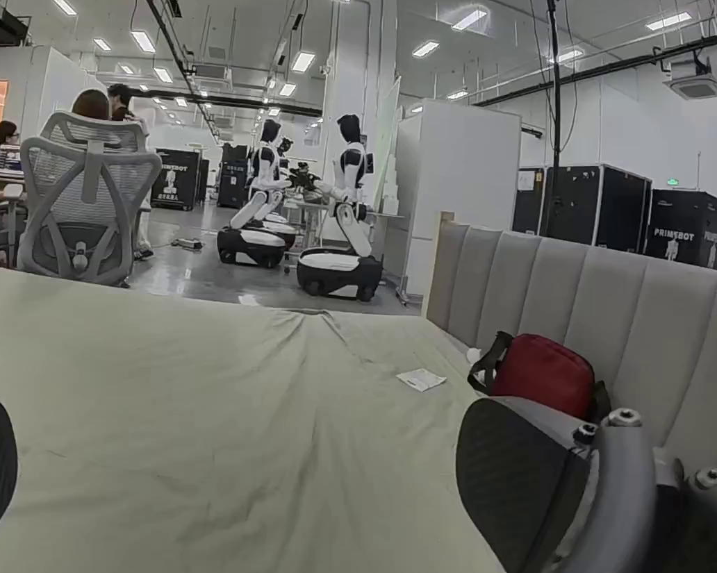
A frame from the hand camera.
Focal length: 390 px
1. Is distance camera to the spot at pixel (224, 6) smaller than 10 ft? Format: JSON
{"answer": false}
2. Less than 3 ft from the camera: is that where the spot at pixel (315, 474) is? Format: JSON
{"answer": true}
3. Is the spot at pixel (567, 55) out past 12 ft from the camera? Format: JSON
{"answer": true}
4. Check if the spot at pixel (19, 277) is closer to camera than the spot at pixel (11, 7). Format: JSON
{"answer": true}
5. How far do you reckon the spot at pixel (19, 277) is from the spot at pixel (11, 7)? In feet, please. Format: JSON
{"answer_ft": 24.7}
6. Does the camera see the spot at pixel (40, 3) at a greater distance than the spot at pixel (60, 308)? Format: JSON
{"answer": true}
